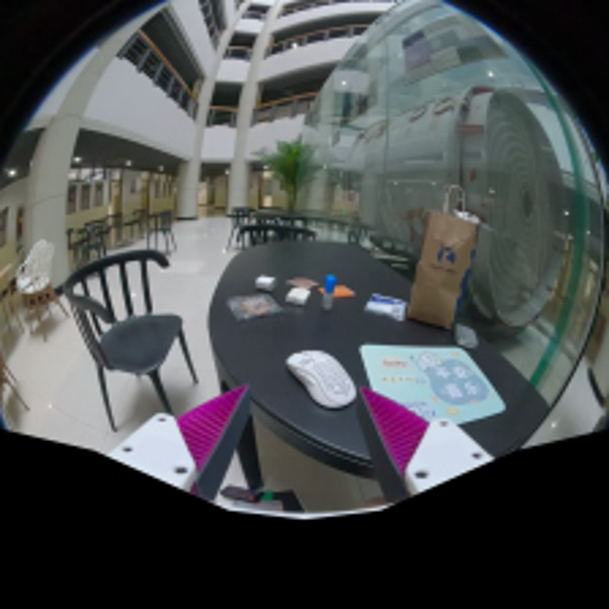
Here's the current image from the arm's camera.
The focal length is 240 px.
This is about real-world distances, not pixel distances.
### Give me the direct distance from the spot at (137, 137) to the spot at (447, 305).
roughly 648.3 centimeters

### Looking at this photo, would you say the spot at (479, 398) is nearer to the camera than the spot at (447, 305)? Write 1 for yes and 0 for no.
1

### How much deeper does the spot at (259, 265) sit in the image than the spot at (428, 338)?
roughly 38.5 centimeters

